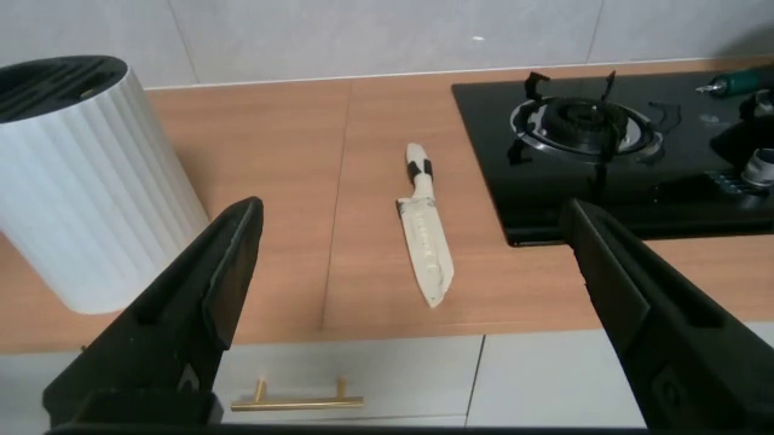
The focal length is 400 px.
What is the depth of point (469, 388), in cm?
45.1
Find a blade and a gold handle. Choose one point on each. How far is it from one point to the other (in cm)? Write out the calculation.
Blade: pixel (426, 239), depth ≈ 41.0 cm
Gold handle: pixel (329, 402), depth ≈ 43.3 cm
Offset in the image plane ≈ 20.9 cm
Depth offset = 43.3 - 41.0 = 2.3 cm
Distance = √(offset in the image plane² + depth offset²) = √(20.9² + 2.3²) = 21.0 cm
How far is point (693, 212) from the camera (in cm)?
45.2
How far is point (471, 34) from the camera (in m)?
0.776
